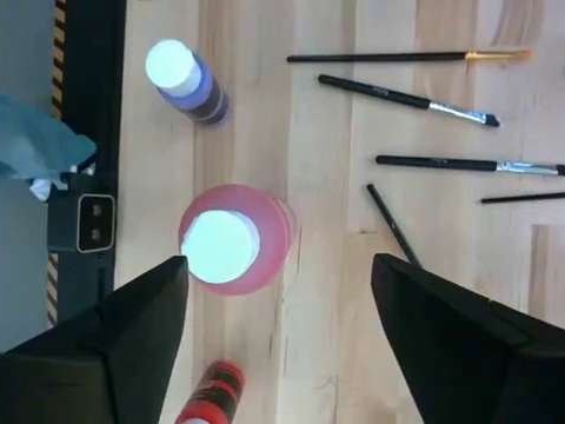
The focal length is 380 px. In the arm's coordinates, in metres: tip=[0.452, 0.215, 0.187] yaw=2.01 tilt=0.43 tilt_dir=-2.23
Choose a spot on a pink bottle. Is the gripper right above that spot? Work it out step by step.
Pink bottle: at (230, 240)
Spot straight below the gripper: (318, 241)
Gap right in the image ≈ -0.025 m
Gap up in the image ≈ 0.008 m
Image right, in the arm's axes = (cos(yaw), sin(yaw)) = (cos(2.01), sin(2.01)) = (-0.425, 0.905)
Image up, in the arm's axes = (-sin(yaw), cos(yaw)) = (-0.905, -0.425)
Move = gap right × image right + gap up × image up = -0.025 × (-0.425, 0.905) + 0.008 × (-0.905, -0.425) = (0.003, -0.026) m
New position = tip + move = (0.452, 0.215) + (0.003, -0.026) = (0.455, 0.189) m
Length of the move = √(0.003² + (-0.026)²) = 0.026 m
Lined up (within 0.02 m)? 0.026 ≥ 0.02, so no
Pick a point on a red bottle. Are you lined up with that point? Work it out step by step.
Red bottle: at (206, 396)
Spot straight below the gripper: (318, 241)
Gap right in the image ≈ -0.073 m
Gap up in the image ≈ -0.104 m
Image right, in the arm's axes = (cos(yaw), sin(yaw)) = (cos(2.01), sin(2.01)) = (-0.425, 0.905)
Image up, in the arm's axes = (-sin(yaw), cos(yaw)) = (-0.905, -0.425)
Move = gap right × image right + gap up × image up = -0.073 × (-0.425, 0.905) + (-0.104) × (-0.905, -0.425) = (0.125, -0.022) m
New position = tip + move = (0.452, 0.215) + (0.125, -0.022) = (0.577, 0.193) m
Length of the move = √(0.125² + (-0.022)²) = 0.127 m
Lined up (within 0.02 m)? 0.127 ≥ 0.02, so no
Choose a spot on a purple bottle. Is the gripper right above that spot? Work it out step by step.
Purple bottle: at (186, 78)
Spot straight below the gripper: (318, 241)
Gap right in the image ≈ -0.067 m
Gap up in the image ≈ 0.093 m
Image right, in the arm's axes = (cos(yaw), sin(yaw)) = (cos(2.01), sin(2.01)) = (-0.425, 0.905)
Image up, in the arm's axes = (-sin(yaw), cos(yaw)) = (-0.905, -0.425)
Move = gap right × image right + gap up × image up = -0.067 × (-0.425, 0.905) + 0.093 × (-0.905, -0.425) = (-0.056, -0.100) m
New position = tip + move = (0.452, 0.215) + (-0.056, -0.100) = (0.396, 0.115) m
Length of the move = √((-0.056)² + (-0.100)²) = 0.115 m
Lined up (within 0.02 m)? 0.115 ≥ 0.02, so no
